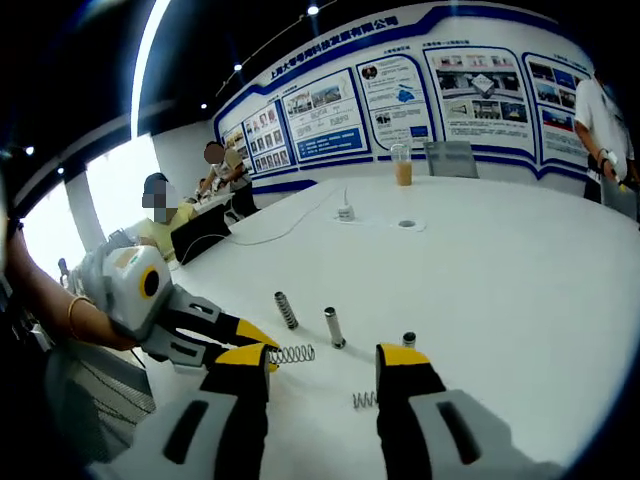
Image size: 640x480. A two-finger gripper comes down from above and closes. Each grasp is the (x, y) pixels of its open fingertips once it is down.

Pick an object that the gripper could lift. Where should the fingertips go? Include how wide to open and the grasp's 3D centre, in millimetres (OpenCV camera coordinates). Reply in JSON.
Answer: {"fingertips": [[283, 322], [290, 302]], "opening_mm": 37, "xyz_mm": [-47, 84, 262]}

